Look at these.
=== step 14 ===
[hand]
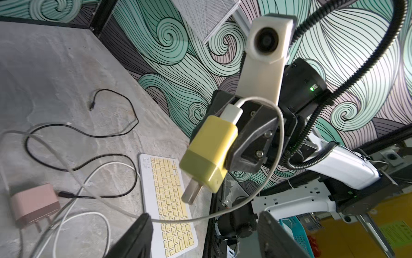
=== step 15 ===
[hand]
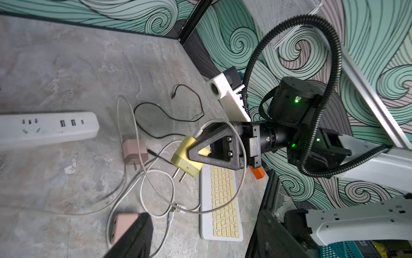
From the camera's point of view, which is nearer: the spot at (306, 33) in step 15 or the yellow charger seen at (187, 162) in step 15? The yellow charger seen at (187, 162) in step 15
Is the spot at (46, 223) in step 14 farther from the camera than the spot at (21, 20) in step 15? No
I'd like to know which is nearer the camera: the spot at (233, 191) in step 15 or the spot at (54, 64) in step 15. The spot at (54, 64) in step 15
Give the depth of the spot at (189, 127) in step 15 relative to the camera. 49.3 cm
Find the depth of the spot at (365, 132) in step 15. 54.6 cm
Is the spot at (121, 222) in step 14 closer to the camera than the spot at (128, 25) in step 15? Yes
